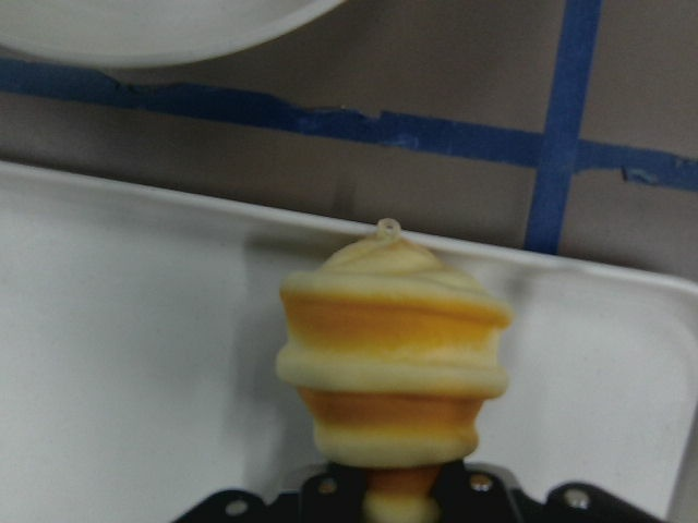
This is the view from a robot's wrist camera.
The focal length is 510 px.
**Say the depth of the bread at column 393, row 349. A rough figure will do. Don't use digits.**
eleven centimetres

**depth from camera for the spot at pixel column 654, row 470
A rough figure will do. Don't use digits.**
fifteen centimetres

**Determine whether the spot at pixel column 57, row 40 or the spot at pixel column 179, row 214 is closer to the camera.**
the spot at pixel column 57, row 40

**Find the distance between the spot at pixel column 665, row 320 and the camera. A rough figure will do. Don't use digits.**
fourteen centimetres

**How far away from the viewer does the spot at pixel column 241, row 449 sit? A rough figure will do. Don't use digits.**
sixteen centimetres

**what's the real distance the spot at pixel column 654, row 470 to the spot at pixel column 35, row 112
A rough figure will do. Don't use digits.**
twenty-two centimetres

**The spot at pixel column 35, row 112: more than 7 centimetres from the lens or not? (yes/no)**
yes

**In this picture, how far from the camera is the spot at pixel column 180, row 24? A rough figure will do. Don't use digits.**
fourteen centimetres

